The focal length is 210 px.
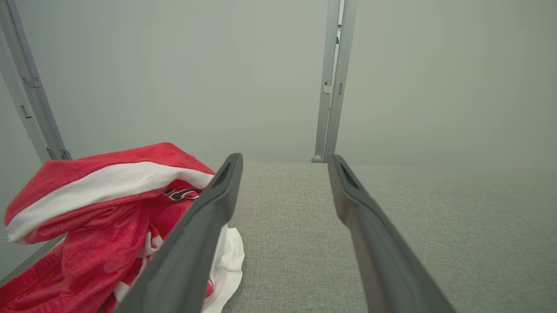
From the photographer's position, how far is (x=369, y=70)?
0.665 meters

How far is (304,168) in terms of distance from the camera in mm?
459

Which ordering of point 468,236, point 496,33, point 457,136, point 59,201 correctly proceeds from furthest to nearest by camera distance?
point 457,136
point 496,33
point 468,236
point 59,201

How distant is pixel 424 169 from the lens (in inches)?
18.31

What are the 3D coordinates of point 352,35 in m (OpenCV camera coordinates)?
(0.222, -0.344, 0.627)

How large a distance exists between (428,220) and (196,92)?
0.702 metres

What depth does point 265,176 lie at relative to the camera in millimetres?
418

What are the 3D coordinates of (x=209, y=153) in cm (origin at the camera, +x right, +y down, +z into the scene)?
(-25.8, 0.8, 80.5)

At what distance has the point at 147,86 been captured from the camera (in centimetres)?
70.6

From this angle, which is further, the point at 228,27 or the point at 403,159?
the point at 403,159

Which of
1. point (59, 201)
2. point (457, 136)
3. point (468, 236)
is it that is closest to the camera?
point (59, 201)

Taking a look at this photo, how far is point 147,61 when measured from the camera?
673 millimetres

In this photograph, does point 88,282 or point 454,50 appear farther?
point 454,50

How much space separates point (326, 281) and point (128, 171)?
22.8cm

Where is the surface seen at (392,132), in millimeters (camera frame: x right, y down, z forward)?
(404, -66, 745)

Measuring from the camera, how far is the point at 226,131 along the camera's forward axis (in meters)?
0.766

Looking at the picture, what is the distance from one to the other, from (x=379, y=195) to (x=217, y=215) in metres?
0.347

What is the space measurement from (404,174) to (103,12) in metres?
0.936

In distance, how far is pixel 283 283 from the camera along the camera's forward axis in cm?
22.4

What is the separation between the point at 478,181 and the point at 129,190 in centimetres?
58.3

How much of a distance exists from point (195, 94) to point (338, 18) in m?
0.505

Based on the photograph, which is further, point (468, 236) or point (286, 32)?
point (286, 32)

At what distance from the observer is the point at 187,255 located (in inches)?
2.38
